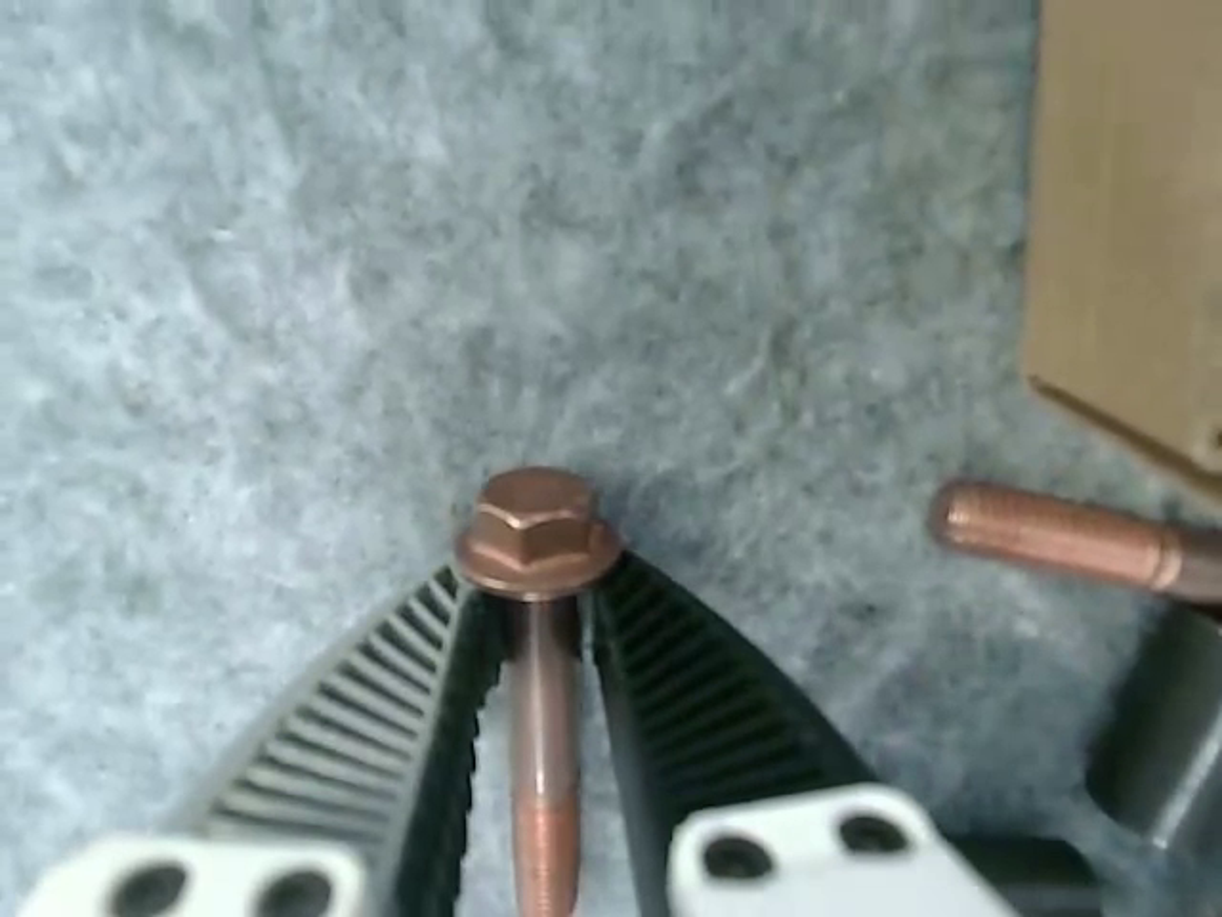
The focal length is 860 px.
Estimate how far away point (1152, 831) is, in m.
0.119
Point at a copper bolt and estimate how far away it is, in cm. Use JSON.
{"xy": [537, 539], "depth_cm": 10.4}
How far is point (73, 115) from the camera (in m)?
0.104
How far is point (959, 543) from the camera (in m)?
0.115
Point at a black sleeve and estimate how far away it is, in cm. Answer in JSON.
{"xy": [1165, 736], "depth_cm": 11.6}
